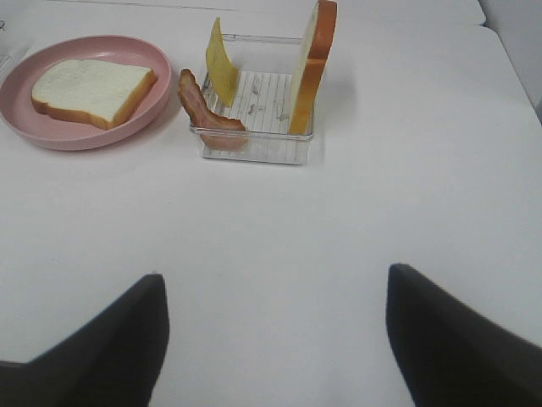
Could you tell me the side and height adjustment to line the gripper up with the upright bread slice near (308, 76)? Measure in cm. Jog 4.5 cm right and 2.4 cm up.
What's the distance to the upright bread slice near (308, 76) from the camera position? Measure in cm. 43.0 cm from the camera.
